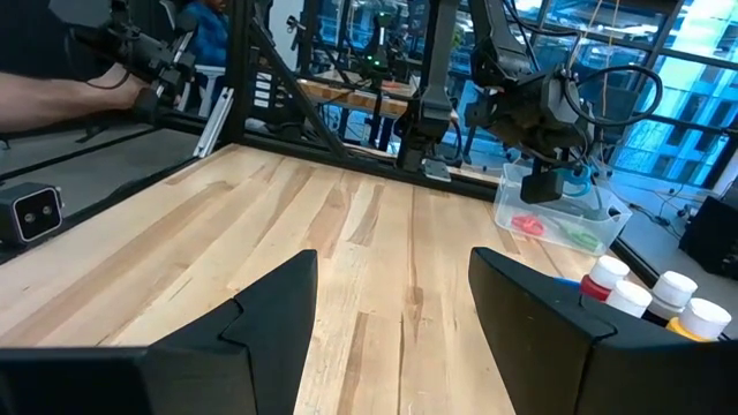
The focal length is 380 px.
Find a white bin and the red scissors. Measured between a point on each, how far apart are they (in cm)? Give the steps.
White bin: pixel (582, 220), depth ≈ 60.0 cm
Red scissors: pixel (526, 223), depth ≈ 62.0 cm
Offset in the image plane ≈ 8.3 cm
Depth offset = 62.0 - 60.0 = 2.0 cm
Distance = √(offset in the image plane² + depth offset²) = √(8.3² + 2.0²) = 8.5 cm
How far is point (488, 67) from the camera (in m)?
0.515
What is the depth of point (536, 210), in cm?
61.0
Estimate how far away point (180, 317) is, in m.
0.319
